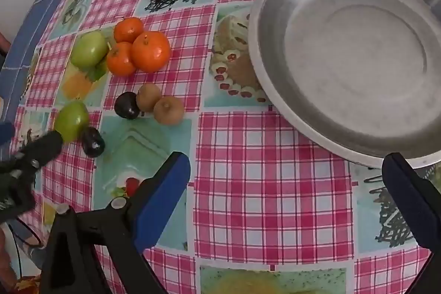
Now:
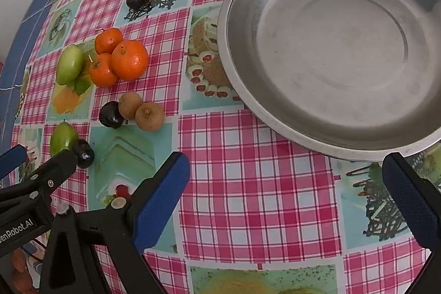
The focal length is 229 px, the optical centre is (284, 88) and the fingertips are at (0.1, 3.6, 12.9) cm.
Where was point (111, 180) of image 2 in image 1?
[121, 172]
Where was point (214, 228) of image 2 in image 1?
[229, 228]
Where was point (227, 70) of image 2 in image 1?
[256, 69]
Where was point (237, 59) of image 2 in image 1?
[265, 59]
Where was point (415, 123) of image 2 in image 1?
[430, 136]
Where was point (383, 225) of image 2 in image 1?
[394, 232]
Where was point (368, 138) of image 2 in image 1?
[385, 146]
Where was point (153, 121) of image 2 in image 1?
[172, 116]
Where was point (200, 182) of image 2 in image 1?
[218, 180]
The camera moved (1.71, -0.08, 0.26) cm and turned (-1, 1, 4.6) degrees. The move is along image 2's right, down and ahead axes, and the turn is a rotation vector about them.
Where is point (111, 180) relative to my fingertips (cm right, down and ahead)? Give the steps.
Match in image 1: (121, 172)
Lens distortion: too large to triangulate
Depth: about 15.6 cm
Right of the camera: about -16.2 cm
Down from the camera: about 8.5 cm
From the fingertips = (right, down, depth) - fingertips = (-16.2, 8.5, 15.6) - (0.1, 3.6, 12.9) = (-16.3, 4.9, 2.7) cm
Between the fingers? no
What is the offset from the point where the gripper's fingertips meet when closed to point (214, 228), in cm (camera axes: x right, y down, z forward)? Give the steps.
Match in image 1: (229, 228)
Lens distortion: too large to triangulate
Depth: about 14.2 cm
Right of the camera: about -5.2 cm
Down from the camera: about 10.4 cm
From the fingertips = (right, down, depth) - fingertips = (-5.2, 10.4, 14.2) - (0.1, 3.6, 12.9) = (-5.3, 6.8, 1.3) cm
Between the fingers? no
